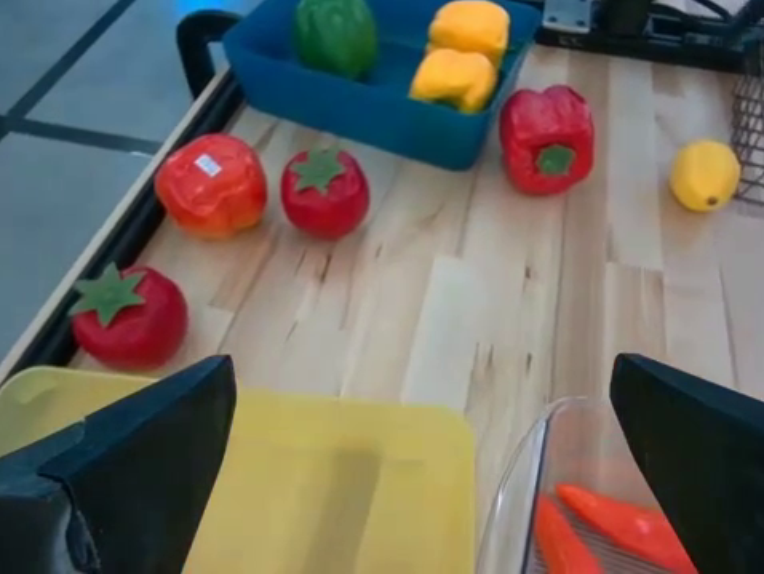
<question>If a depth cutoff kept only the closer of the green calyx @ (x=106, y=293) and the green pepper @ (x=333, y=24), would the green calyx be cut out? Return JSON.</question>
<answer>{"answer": "no"}</answer>
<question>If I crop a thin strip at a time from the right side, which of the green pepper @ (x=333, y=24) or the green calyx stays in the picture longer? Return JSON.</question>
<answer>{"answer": "the green calyx"}</answer>
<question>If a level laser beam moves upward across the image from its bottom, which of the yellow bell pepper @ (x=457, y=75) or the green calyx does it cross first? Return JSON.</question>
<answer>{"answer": "the green calyx"}</answer>
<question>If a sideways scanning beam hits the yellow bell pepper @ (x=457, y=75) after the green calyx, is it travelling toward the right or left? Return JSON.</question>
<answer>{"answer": "right"}</answer>
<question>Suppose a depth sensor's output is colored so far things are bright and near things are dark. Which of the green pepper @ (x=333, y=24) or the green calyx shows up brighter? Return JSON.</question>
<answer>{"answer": "the green pepper"}</answer>
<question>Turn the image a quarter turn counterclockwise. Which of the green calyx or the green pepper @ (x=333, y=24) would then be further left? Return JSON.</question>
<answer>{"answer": "the green pepper"}</answer>
